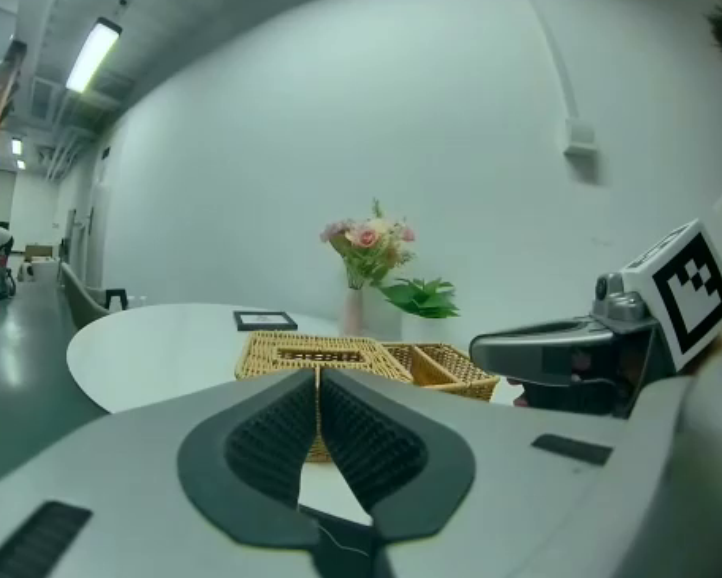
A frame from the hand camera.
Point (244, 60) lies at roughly 0.80 m from the camera.
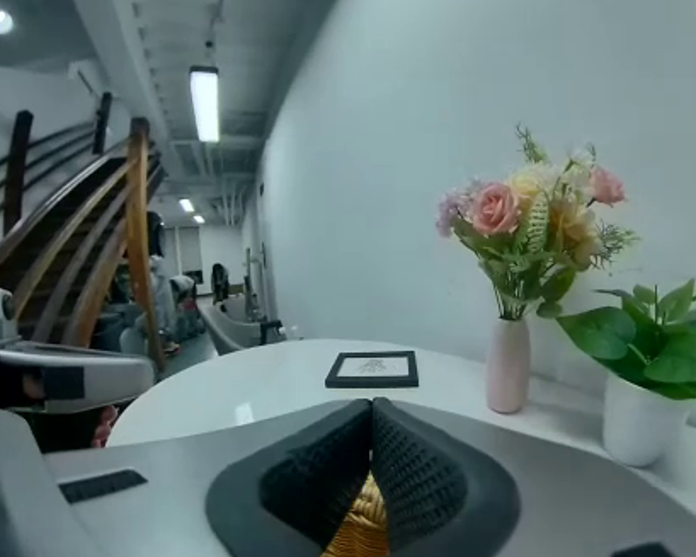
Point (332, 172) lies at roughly 1.04 m from the camera.
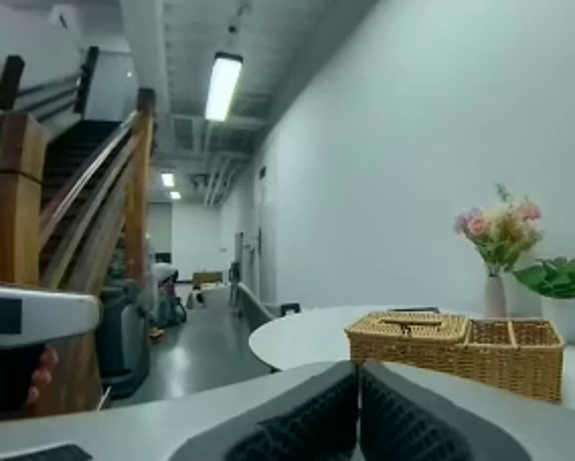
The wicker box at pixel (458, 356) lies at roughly 0.36 m from the camera.
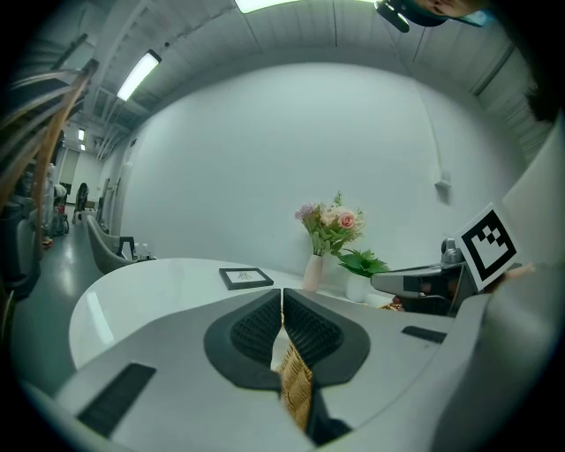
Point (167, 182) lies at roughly 0.88 m from the camera.
